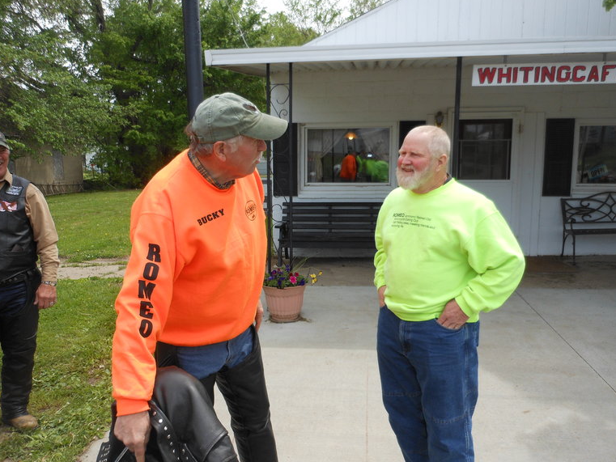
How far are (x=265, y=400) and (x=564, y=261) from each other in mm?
6447

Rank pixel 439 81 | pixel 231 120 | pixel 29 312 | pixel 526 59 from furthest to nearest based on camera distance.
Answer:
pixel 439 81, pixel 526 59, pixel 29 312, pixel 231 120

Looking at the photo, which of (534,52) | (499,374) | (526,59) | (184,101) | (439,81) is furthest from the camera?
(184,101)

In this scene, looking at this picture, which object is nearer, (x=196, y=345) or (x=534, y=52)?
(x=196, y=345)

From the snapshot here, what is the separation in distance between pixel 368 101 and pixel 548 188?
295cm

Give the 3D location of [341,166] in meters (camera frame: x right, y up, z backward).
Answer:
(0.53, 1.01, -7.99)

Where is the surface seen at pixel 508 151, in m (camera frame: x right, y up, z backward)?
(2.98, 1.18, -7.60)

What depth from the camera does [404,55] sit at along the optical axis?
538cm

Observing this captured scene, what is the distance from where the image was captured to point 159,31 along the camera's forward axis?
23135mm

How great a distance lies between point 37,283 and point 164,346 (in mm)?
1751

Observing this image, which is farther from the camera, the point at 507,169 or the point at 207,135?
the point at 507,169

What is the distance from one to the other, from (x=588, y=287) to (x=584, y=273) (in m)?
0.73

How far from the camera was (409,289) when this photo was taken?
2.06 m

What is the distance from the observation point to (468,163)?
25.2 feet

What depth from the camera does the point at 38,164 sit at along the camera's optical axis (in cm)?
2139

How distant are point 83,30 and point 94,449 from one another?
26841 millimetres

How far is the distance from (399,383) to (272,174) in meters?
5.92

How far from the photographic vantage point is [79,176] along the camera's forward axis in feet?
79.8

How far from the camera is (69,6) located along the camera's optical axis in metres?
20.5

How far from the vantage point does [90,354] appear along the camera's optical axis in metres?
4.25

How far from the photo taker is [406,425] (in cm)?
223

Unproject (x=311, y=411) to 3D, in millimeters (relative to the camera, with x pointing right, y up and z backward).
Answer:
(20, -1168, -3298)

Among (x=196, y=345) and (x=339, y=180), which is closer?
(x=196, y=345)
